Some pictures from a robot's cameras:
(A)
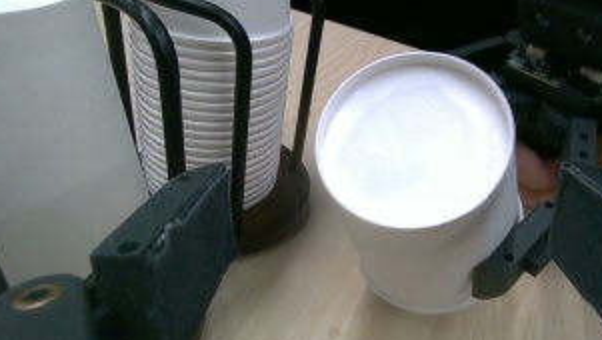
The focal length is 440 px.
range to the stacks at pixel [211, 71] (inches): 7.4
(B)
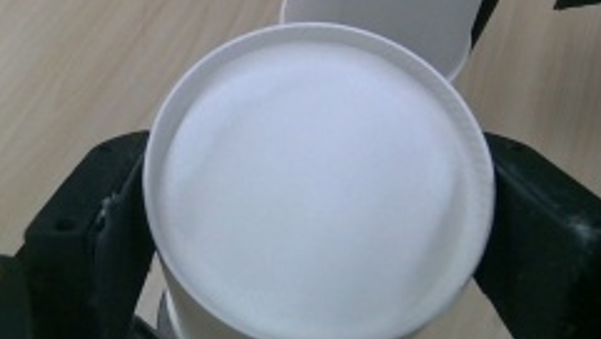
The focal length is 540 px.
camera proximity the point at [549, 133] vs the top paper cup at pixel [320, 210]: top paper cup at pixel [320, 210]
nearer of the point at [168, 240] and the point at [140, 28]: point at [168, 240]
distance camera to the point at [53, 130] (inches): 12.0
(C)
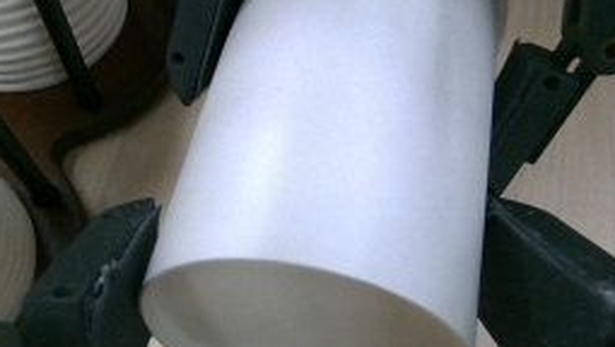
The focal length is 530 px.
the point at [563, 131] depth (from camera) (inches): 8.1
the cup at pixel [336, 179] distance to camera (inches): 2.7
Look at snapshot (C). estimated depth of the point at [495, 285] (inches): 3.4
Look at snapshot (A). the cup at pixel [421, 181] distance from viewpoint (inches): 4.4
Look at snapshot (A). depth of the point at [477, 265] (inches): 5.4
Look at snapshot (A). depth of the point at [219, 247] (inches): 3.6
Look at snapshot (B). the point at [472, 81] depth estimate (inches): 13.4
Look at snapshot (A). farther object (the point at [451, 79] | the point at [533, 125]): point at [533, 125]
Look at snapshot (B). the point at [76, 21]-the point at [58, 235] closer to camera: point at [58, 235]
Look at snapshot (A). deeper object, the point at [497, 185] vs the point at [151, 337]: point at [497, 185]
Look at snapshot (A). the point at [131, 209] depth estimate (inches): 5.8
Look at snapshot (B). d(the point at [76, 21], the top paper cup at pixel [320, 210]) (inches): 12.5
